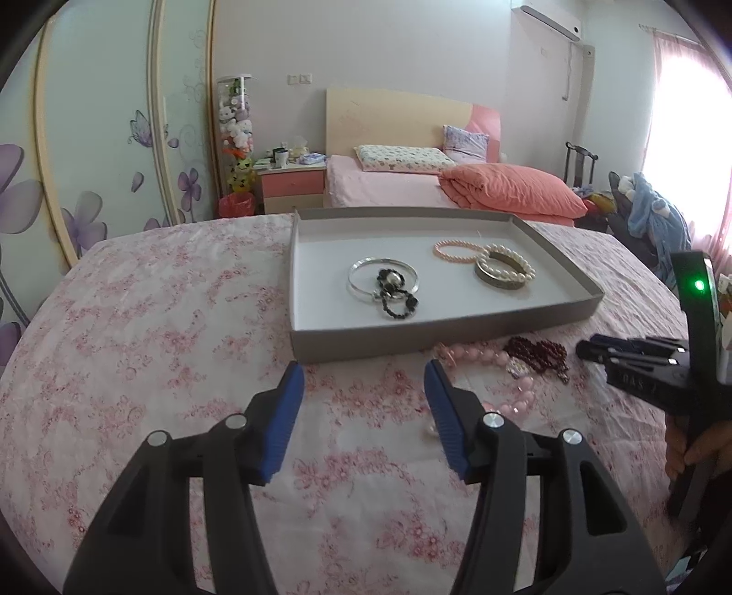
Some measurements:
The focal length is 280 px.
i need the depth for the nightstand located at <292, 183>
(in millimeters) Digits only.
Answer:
1767
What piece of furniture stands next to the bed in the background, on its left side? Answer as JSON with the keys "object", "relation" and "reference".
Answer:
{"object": "nightstand", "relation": "next to", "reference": "bed"}
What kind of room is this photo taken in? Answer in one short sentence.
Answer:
The photo is taken in a bedroom.
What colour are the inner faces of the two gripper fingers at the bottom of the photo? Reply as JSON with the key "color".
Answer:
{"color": "blue"}
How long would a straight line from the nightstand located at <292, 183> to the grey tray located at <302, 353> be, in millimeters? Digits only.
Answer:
1838
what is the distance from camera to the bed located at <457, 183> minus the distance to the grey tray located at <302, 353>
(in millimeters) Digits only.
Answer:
1184
